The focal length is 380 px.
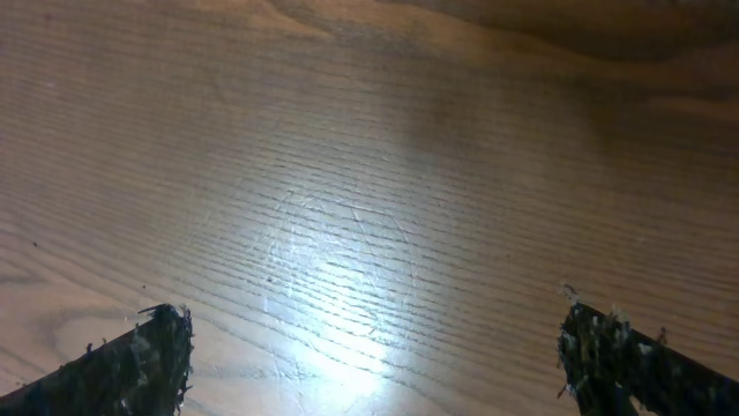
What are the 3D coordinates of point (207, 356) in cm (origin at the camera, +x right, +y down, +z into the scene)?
(-9.9, 9.3, 23.1)

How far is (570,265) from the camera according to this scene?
0.174 metres

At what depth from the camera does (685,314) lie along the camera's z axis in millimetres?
169

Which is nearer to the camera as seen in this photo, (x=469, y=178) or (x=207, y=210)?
(x=469, y=178)

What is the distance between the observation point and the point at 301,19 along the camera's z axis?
0.175m

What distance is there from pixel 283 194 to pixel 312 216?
19mm

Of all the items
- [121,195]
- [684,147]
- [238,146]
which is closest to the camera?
[684,147]

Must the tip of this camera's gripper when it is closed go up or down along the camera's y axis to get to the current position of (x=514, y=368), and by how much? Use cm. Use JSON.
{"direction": "down", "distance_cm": 4.8}

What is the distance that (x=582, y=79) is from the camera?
0.157 metres

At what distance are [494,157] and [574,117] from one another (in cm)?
3.7

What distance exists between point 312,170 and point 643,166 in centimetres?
15.0

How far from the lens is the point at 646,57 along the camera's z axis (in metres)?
0.150

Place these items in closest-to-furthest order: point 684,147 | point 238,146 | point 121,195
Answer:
1. point 684,147
2. point 238,146
3. point 121,195

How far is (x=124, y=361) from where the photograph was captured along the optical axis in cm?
7.1

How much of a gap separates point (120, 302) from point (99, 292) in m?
0.016

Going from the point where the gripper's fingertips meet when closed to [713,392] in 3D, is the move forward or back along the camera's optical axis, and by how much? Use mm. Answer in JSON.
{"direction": "back", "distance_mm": 39}

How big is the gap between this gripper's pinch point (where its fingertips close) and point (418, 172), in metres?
0.102

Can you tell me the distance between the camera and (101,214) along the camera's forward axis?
0.224 meters

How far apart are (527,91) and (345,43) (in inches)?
3.32

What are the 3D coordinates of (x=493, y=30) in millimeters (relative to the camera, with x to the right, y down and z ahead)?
(55, -75, 160)

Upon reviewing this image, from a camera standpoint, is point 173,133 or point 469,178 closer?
point 469,178

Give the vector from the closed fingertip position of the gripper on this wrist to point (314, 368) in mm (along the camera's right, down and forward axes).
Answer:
(-30, 59, 122)

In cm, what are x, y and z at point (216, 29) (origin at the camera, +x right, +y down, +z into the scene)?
(-7.4, -8.8, 18.5)

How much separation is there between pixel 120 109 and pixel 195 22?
0.066 metres

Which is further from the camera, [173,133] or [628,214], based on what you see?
[173,133]

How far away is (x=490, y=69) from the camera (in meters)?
0.163

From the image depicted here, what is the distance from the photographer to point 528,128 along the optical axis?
0.543 feet
